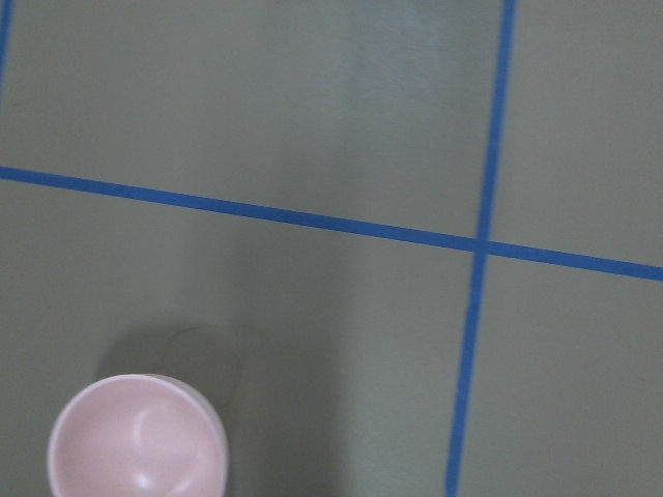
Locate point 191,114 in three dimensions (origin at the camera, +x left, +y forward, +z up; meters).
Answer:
(0.110, 0.375, 0.104)

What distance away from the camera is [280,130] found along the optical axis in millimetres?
370

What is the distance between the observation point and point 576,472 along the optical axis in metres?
0.348

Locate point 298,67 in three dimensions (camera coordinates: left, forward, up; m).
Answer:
(0.025, 0.370, 0.139)

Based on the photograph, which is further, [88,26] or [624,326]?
[88,26]

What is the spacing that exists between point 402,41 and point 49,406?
399mm

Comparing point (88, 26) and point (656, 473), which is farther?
point (88, 26)

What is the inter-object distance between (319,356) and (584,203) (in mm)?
228

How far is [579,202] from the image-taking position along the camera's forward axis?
0.353 meters

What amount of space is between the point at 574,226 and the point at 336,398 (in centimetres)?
21.9

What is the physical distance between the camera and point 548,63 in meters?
0.357

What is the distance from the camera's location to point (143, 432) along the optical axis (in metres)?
0.358

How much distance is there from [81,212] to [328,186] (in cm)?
19.8

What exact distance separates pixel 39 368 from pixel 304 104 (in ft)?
0.973

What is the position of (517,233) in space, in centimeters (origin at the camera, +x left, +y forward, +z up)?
(-13.8, 35.6, 1.0)

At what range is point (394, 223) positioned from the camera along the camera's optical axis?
362 millimetres

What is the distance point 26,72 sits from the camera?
385 millimetres

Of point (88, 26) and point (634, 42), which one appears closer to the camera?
point (634, 42)

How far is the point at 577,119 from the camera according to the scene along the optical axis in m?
0.355

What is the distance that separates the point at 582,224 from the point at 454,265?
9.9 cm

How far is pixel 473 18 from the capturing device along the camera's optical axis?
1.187ft
